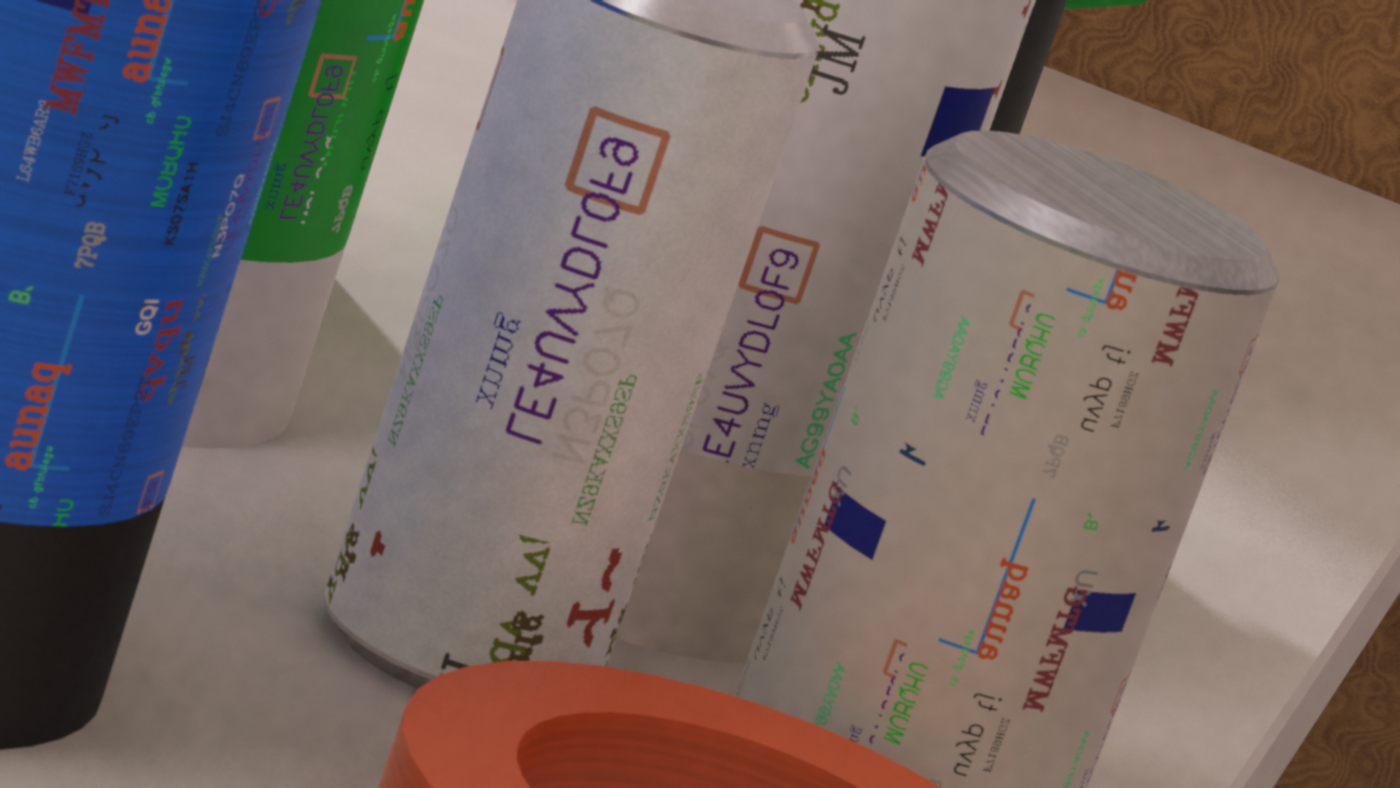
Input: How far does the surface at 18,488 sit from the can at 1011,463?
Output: Approximately 7.0 inches.
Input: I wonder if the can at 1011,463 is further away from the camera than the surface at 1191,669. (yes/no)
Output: no
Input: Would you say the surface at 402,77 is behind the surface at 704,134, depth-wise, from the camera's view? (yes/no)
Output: yes
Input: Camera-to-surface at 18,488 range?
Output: 29.6 inches from the camera.
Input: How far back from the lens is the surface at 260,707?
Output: The surface at 260,707 sits about 32.5 inches away.
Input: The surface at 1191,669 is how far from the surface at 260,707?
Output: Roughly 10.3 inches in a straight line.
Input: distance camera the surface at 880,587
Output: 32.9 inches.
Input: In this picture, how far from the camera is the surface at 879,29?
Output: 34.7 inches from the camera.
